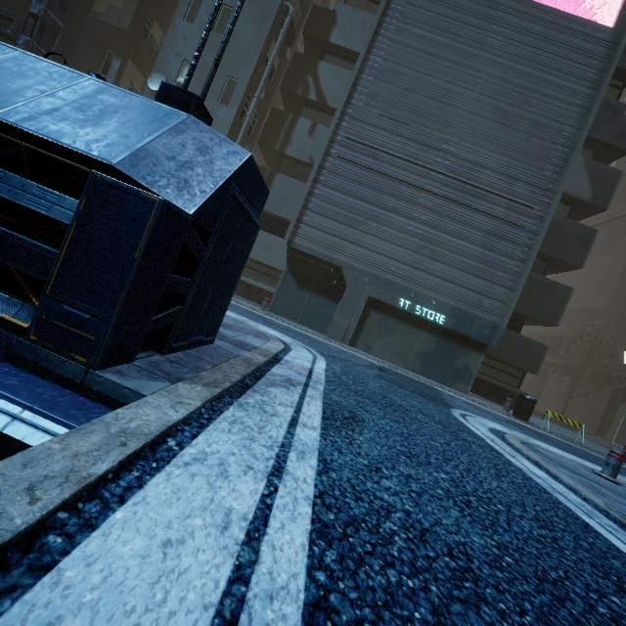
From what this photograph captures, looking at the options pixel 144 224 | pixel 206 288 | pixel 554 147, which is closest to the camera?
pixel 144 224

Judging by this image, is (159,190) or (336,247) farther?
(336,247)

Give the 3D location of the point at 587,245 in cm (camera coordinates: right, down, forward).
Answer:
(1309, -324, 1493)

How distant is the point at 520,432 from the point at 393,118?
11.9m

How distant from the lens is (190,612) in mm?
854

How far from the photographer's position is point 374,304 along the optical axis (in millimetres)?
12727

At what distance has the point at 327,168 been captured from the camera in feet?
41.4

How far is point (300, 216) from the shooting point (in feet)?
41.6

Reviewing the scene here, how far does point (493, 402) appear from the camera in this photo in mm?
14703

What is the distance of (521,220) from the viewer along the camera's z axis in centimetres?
1220

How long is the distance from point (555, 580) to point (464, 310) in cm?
1159

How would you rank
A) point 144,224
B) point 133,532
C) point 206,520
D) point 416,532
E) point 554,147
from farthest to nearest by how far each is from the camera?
point 554,147 > point 144,224 > point 416,532 > point 206,520 > point 133,532

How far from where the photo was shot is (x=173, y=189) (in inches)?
90.4

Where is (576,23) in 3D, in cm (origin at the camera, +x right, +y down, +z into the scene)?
(1023, -1122, 1215)

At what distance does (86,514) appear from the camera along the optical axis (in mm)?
1043

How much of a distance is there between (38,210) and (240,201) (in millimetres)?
1532

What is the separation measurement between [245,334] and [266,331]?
166 centimetres

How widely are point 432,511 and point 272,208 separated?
15.5 meters

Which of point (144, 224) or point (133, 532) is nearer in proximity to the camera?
point (133, 532)

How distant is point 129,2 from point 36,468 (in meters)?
24.4

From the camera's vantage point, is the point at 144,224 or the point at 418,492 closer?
the point at 144,224

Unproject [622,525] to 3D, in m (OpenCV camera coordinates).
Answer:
(3.43, 2.35, 3.46)

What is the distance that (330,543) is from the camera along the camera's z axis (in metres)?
1.33
